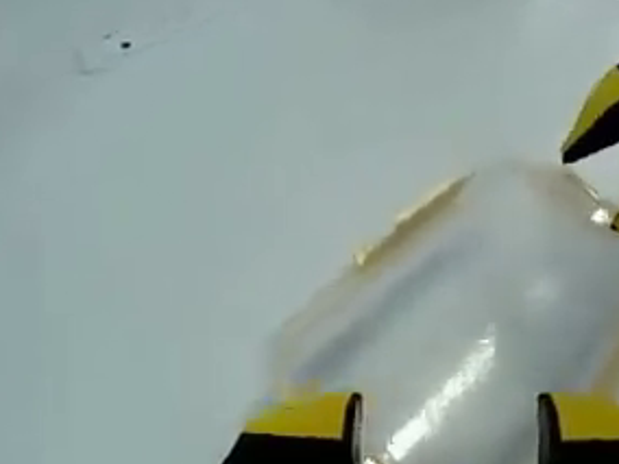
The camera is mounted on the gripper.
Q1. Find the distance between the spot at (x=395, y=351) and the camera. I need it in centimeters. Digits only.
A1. 23.3

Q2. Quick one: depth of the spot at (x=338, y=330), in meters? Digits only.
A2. 0.243

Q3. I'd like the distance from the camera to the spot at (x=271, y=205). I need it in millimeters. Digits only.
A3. 295

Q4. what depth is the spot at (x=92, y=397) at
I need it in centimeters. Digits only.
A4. 22.1

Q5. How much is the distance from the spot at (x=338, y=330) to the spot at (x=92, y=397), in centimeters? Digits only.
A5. 14.4

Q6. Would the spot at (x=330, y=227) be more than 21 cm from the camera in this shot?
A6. Yes.

